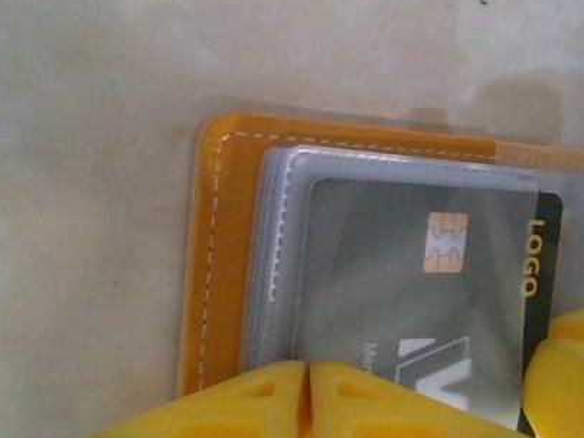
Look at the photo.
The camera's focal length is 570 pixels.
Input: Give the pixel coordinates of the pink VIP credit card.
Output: I can't spot any pink VIP credit card.
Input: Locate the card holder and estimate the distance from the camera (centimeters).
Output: column 202, row 265, 9.1cm
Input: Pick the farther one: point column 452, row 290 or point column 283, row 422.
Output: Point column 452, row 290.
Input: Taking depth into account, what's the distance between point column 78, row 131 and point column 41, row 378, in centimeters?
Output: 3.7cm.
